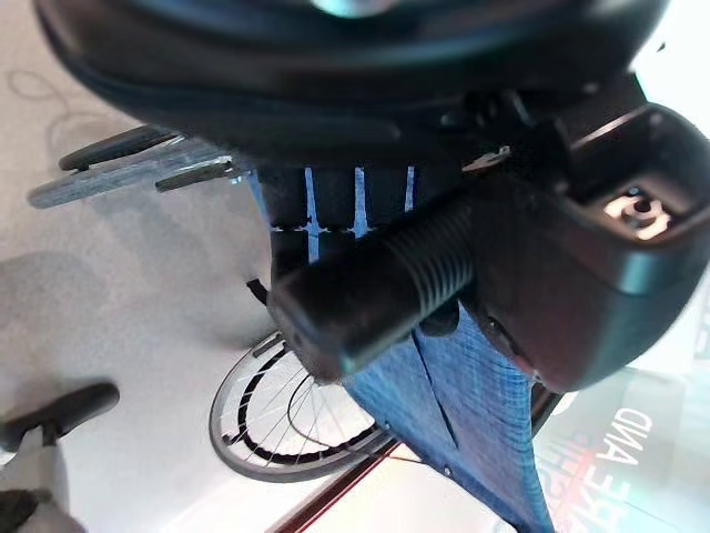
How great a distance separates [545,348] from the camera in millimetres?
80

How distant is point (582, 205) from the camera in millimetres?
61

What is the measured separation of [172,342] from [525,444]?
74.6 cm

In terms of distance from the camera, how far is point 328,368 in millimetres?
79

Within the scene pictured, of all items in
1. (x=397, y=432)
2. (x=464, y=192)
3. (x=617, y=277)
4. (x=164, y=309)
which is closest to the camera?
(x=617, y=277)

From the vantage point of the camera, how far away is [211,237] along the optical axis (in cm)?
76.9

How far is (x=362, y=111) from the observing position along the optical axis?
0.191 ft

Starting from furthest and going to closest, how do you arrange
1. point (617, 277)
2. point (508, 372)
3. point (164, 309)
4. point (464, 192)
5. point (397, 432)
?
1. point (164, 309)
2. point (397, 432)
3. point (508, 372)
4. point (464, 192)
5. point (617, 277)

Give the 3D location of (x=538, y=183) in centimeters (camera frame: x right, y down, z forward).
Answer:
(3.2, -1.8, 6.4)

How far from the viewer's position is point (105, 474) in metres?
0.710

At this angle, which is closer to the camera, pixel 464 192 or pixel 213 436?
pixel 464 192

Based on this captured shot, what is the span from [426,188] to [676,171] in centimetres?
4.8

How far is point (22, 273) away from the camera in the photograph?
0.570m

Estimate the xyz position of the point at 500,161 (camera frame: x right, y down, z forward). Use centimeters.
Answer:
(2.7, -2.4, 7.0)

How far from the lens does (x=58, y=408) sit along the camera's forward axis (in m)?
0.628

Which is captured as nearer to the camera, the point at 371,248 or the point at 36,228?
the point at 371,248

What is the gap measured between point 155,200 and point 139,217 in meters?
0.046

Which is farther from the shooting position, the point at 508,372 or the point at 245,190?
the point at 245,190

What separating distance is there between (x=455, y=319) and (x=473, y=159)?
76 millimetres

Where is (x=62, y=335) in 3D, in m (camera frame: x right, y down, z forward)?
(-0.572, 0.109, 0.622)

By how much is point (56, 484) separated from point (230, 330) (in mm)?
434

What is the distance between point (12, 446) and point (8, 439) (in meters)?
0.016

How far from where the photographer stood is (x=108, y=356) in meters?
0.676
